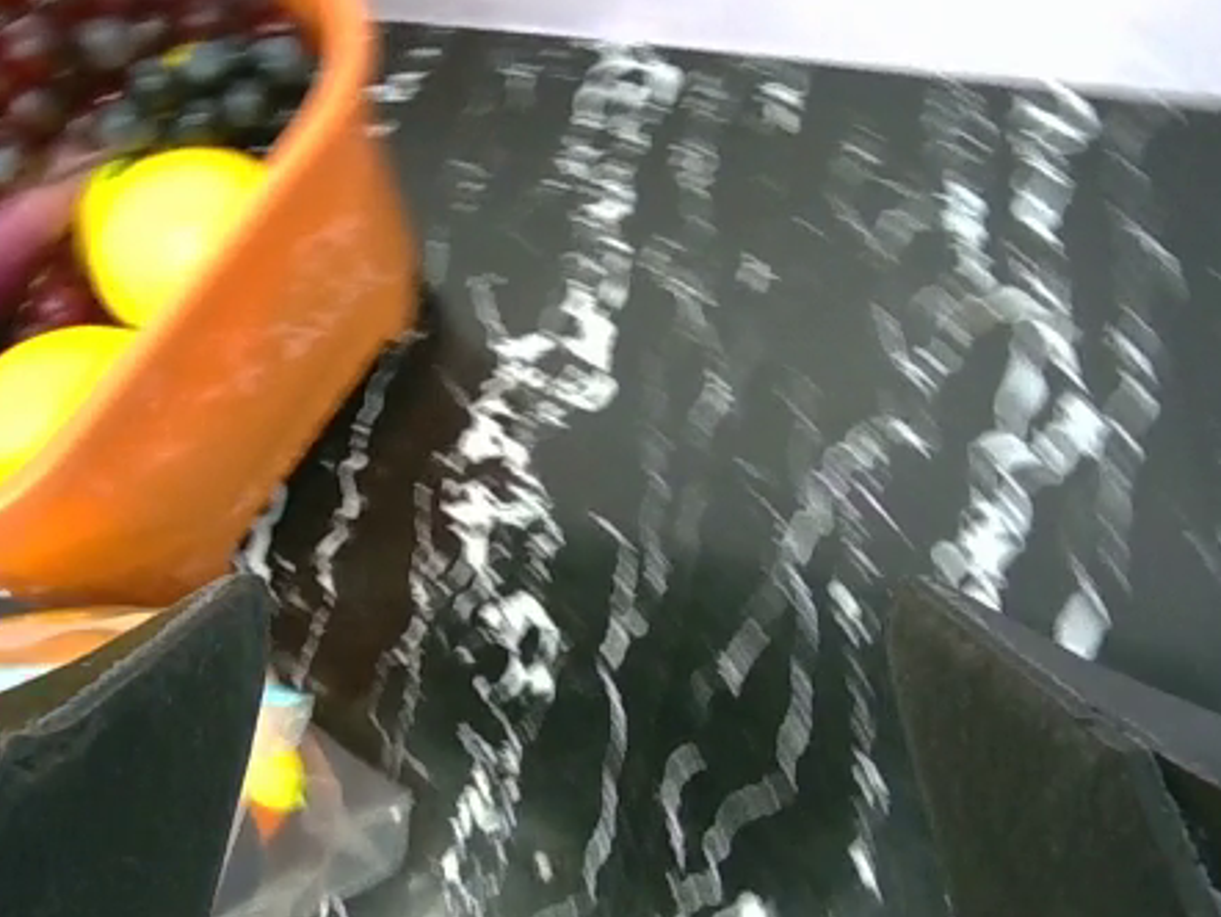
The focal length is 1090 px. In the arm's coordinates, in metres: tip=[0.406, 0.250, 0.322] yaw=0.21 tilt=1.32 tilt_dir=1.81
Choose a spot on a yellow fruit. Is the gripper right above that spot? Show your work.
Yellow fruit: pixel (34, 385)
Where the gripper would land: (697, 848)
Gap right in the picture ≈ -0.202 m
Gap up in the picture ≈ 0.132 m
Picture right, in the arm's axes = (cos(yaw), sin(yaw)) = (cos(0.21), sin(0.21)) = (0.978, 0.208)
Picture up, in the arm's axes = (-sin(yaw), cos(yaw)) = (-0.208, 0.978)
Move = gap right * picture right + gap up * picture up = -0.202 * (0.978, 0.208) + 0.132 * (-0.208, 0.978) = (-0.225, 0.087) m
Goal = tip + move = (0.406, 0.250) + (-0.225, 0.087) = (0.181, 0.337) m
Distance to move = sqrt((-0.225)^2 + 0.087^2) = 0.241 m
Lined up (within 0.02 m)? 0.241 >= 0.02, so no
